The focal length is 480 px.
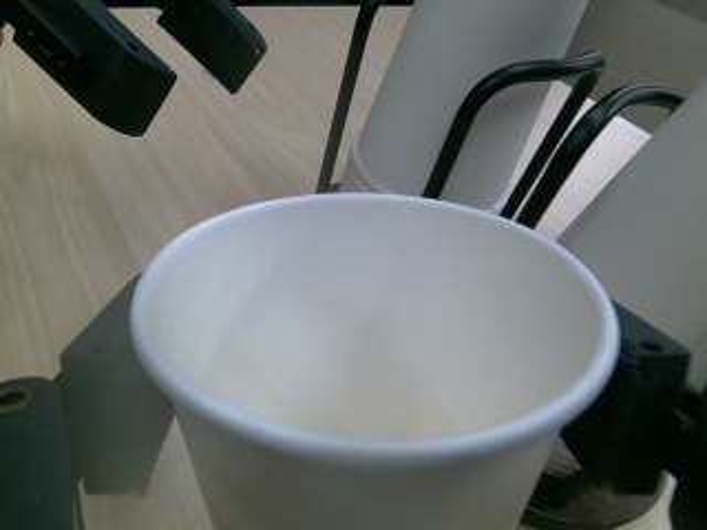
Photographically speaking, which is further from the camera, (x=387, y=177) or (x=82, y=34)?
(x=387, y=177)

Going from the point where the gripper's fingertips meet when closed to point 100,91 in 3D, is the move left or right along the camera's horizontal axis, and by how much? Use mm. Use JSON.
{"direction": "left", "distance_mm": 64}

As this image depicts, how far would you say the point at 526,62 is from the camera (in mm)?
155

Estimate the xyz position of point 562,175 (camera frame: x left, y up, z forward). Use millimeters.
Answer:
(-60, 26, 145)

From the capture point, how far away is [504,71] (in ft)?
0.505

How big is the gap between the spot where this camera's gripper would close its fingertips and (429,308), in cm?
2.4

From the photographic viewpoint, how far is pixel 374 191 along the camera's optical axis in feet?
0.675

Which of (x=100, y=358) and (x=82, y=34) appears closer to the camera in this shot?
(x=100, y=358)

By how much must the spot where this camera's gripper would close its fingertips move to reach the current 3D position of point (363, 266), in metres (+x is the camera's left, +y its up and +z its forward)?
(-0.004, 0.006, -0.015)

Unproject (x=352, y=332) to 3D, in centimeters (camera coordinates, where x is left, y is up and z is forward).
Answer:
(0.0, -1.4, 9.8)

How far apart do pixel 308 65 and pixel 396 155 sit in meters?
0.276

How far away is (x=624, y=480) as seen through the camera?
0.074 metres

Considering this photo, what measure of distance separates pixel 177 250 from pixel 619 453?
73 millimetres

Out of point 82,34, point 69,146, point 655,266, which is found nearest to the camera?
point 82,34

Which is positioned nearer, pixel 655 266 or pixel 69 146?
pixel 655 266

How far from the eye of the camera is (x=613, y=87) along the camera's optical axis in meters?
1.561

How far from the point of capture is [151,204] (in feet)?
0.834

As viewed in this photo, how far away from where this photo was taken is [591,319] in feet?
0.234

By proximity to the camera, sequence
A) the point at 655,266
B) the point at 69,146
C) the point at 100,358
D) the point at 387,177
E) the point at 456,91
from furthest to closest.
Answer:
the point at 69,146 > the point at 387,177 > the point at 456,91 > the point at 655,266 > the point at 100,358

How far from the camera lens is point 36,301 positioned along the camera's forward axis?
19.5 centimetres

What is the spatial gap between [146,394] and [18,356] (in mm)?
151

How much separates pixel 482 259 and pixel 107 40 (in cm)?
10.3

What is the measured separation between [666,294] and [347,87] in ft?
0.473

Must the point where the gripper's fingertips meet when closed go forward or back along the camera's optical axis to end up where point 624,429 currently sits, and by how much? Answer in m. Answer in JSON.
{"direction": "back", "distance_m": 0.041}

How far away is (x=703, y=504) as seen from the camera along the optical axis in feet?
0.215

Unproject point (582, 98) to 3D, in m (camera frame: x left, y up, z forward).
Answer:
(-0.087, 0.064, 0.193)
